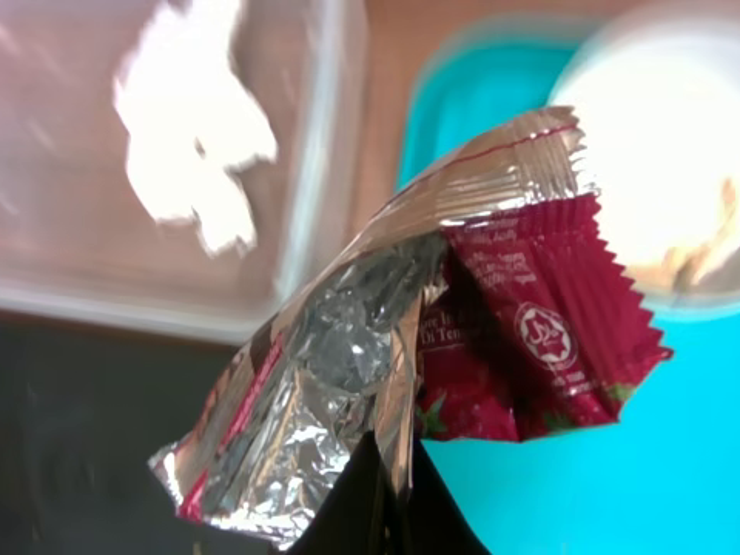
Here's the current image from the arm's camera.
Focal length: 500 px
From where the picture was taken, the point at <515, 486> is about 0.25m away.
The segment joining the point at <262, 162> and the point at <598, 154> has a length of 0.18m.
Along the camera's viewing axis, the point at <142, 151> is 0.31m out.
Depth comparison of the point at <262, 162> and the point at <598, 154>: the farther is the point at <262, 162>.
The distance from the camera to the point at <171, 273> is 0.30m.
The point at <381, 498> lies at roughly 0.07m from the camera.
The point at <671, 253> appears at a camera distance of 0.23m.
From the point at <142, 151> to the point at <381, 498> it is 0.30m.
